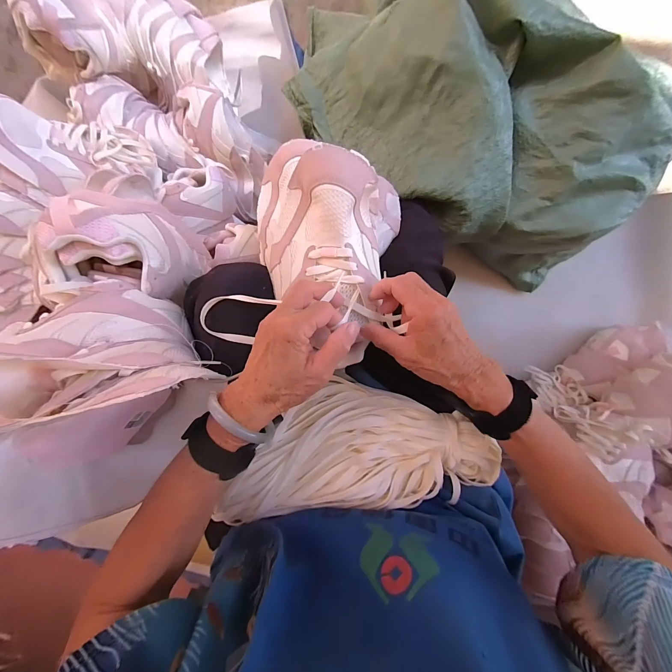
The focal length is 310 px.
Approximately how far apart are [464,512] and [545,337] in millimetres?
588

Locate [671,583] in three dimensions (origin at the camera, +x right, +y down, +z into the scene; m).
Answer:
(0.249, 0.184, 0.231)

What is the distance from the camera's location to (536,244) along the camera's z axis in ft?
1.794

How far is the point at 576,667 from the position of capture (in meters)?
0.221

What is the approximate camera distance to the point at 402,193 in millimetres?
489

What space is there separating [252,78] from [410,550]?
0.923 m

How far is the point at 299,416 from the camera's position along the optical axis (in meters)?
0.368

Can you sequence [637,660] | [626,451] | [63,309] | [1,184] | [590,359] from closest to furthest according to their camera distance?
[637,660] → [63,309] → [1,184] → [626,451] → [590,359]

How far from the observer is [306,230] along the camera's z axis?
1.052 feet

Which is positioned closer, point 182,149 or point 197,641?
point 197,641

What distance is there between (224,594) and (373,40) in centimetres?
73.1

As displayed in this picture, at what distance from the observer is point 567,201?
1.644 ft

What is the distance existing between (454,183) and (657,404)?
1.676 feet

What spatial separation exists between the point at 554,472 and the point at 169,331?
397 mm

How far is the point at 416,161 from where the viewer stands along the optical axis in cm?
49.1

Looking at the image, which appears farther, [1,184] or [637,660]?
[1,184]

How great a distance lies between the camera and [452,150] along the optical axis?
1.515 ft

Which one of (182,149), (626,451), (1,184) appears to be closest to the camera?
(1,184)

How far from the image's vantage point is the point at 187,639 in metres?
0.228

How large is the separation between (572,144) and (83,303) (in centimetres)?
66.4

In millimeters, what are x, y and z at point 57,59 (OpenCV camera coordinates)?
(-495, -492, 555)

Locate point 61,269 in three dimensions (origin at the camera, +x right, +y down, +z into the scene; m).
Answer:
(-0.291, -0.071, 0.330)

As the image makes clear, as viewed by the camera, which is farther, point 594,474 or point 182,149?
point 182,149
